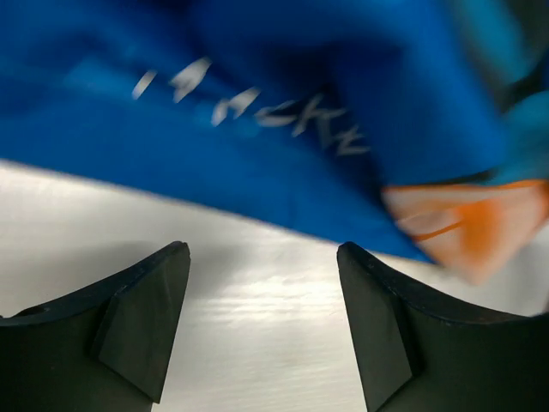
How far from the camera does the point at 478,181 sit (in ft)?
0.525

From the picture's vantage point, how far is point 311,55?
0.471 ft

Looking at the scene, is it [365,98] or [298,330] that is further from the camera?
[298,330]

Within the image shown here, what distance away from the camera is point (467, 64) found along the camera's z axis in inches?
5.11

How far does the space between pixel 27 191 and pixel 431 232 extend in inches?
8.72

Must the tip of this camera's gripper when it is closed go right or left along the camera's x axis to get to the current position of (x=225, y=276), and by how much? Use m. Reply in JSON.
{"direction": "left", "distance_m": 0.023}

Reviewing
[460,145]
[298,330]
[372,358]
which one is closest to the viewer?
[372,358]

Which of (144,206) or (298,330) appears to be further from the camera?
(298,330)

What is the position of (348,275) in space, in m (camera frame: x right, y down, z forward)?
(0.029, 0.026, 0.137)

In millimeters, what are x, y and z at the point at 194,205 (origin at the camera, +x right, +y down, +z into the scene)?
(-44, -3, 178)

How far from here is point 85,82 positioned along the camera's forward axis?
15.2 cm

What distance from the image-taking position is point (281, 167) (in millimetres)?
198

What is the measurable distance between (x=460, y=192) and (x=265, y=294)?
0.120m

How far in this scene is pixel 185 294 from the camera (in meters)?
0.177

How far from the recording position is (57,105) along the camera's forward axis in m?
0.148

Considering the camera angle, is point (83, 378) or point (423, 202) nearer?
point (83, 378)

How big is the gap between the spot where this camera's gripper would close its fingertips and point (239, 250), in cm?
4.4

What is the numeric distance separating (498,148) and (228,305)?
0.505 feet

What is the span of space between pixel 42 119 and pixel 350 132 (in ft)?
0.526

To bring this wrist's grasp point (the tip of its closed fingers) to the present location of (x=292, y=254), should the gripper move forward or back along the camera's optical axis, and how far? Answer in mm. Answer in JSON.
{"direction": "forward", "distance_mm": 55}

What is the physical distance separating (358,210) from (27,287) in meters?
0.185

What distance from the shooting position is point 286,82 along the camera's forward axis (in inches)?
6.64

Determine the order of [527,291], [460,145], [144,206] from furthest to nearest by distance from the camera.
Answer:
[527,291] → [144,206] → [460,145]

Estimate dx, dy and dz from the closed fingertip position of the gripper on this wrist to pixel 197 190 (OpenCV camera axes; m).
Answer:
(-0.036, -0.027, 0.028)

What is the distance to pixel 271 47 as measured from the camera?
0.465 ft

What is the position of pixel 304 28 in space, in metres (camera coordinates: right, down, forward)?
(0.011, -0.069, 0.126)

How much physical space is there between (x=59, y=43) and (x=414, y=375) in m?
0.182
